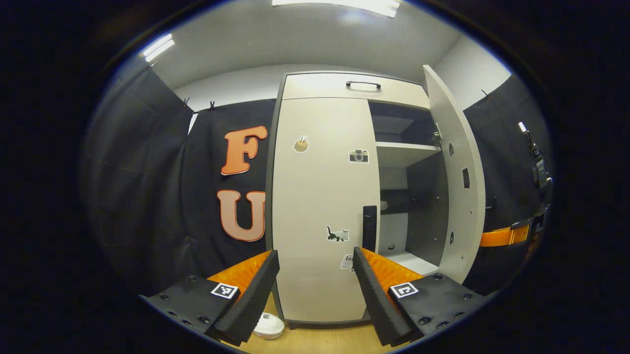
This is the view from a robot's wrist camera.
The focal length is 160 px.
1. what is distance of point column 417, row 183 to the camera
21.1 in from the camera.
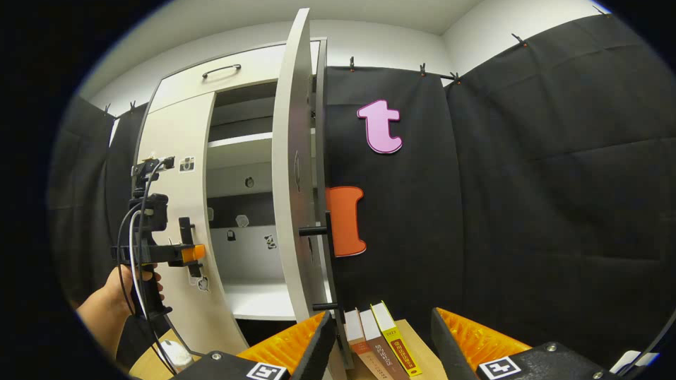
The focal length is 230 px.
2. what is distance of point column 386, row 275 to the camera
34.7 in from the camera.
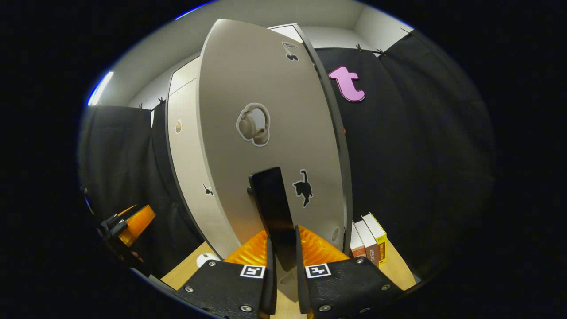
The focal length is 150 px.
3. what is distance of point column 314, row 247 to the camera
3.9 in from the camera.
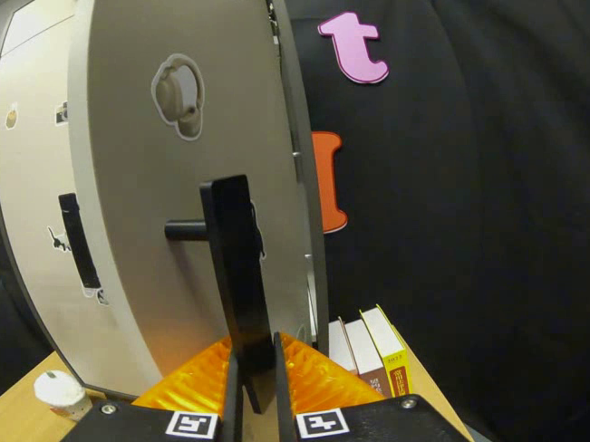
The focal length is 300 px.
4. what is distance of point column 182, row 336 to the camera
5.7 in from the camera.
